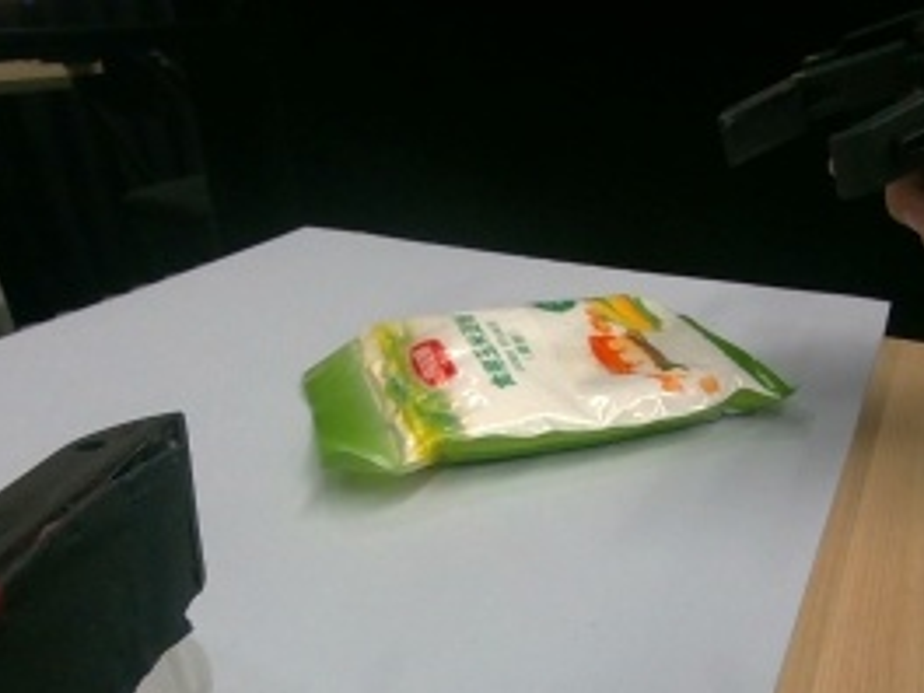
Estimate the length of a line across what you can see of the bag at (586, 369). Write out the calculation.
Actual size ≈ 22.1 cm
Opposite edges: (313, 409), (739, 348)
Size in pixels = √((739 − 313)² + (409 − 348)²) = 430 px
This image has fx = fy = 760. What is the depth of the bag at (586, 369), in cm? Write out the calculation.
Depth = focal length × actual size ÷ size in pixels = 760 × 22.1 ÷ 430 = 39.1 cm
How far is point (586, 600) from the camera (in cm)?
26.4
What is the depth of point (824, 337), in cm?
46.8
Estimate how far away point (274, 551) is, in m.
0.29
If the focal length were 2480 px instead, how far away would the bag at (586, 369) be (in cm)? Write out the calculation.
Depth = focal length × actual size ÷ size in pixels = 2480 × 22.1 ÷ 430 = 127.5 cm
